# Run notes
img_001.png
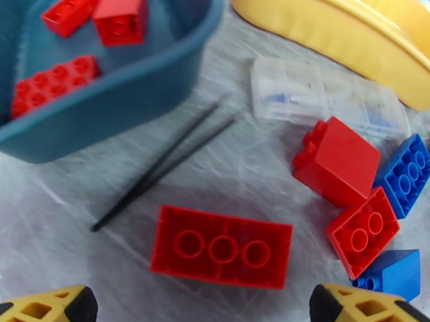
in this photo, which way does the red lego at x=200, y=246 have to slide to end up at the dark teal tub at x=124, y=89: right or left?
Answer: left
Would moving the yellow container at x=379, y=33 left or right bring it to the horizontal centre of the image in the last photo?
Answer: left
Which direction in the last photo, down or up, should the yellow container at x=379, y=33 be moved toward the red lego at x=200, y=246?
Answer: down
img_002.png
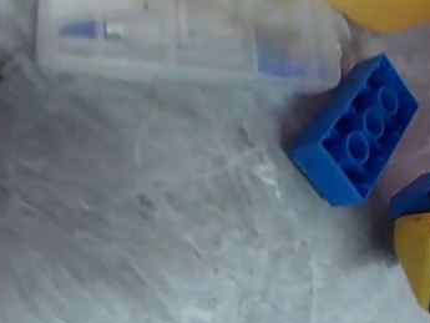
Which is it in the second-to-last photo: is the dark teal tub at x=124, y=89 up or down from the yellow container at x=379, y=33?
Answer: down
